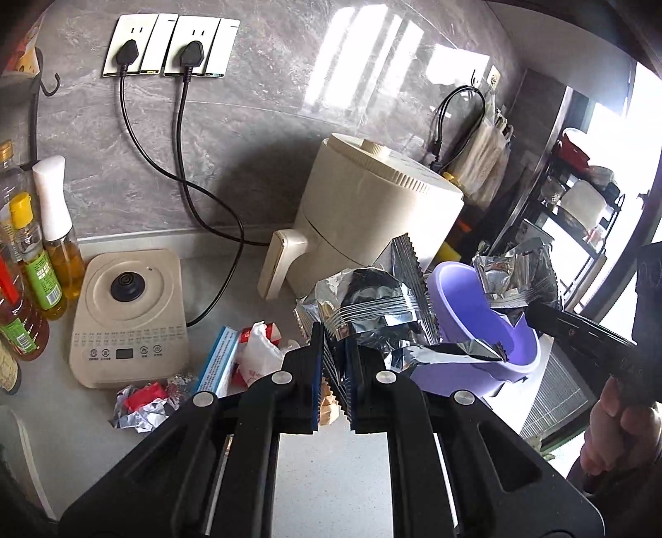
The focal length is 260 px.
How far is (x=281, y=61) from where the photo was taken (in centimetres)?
27.6

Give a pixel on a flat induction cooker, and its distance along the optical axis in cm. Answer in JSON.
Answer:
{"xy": [128, 315], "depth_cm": 24.6}

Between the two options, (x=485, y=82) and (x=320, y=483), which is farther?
(x=485, y=82)

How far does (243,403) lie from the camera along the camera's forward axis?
64 mm

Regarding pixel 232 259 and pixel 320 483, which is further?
pixel 232 259

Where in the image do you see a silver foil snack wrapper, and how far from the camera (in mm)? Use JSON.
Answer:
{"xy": [364, 306], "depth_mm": 107}

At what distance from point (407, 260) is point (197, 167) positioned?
34.0 cm

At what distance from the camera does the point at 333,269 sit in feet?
1.084

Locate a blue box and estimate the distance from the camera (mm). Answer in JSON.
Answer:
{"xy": [219, 360], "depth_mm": 224}

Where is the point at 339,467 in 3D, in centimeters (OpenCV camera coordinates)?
(1.1, 23.0, 22.2)

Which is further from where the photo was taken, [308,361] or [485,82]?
[485,82]

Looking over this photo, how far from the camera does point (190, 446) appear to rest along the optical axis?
0.149ft

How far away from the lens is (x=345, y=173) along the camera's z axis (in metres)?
0.286

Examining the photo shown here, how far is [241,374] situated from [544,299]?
311 millimetres

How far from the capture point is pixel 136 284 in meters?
0.279

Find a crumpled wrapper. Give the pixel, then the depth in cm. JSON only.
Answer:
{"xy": [141, 406], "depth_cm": 15.6}

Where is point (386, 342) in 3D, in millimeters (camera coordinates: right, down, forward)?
(25, 34, 108)

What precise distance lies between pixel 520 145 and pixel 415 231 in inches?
28.07

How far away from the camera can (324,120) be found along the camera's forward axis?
38.1cm

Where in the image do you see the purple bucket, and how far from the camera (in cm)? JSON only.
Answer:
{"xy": [459, 289], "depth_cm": 36.2}

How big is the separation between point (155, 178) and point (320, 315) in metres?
0.348

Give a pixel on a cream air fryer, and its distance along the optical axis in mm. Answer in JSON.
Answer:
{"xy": [372, 215], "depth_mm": 277}

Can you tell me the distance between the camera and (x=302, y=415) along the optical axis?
0.065 m
